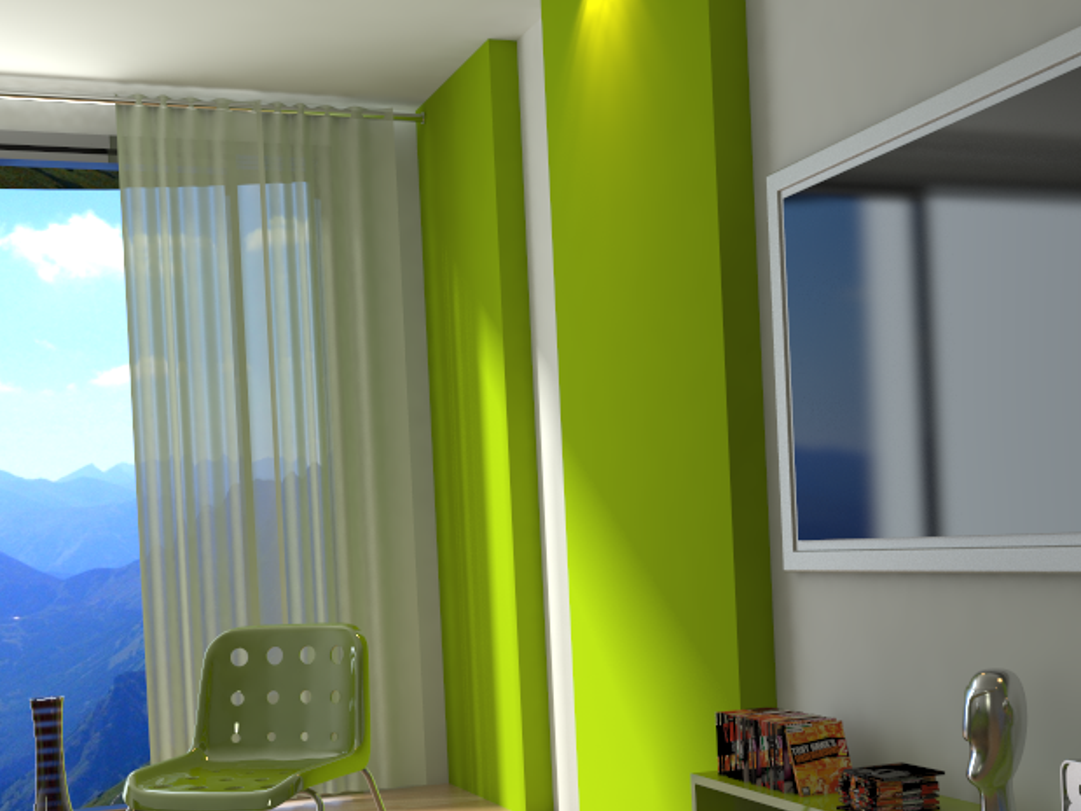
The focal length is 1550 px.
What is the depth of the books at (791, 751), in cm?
344.4
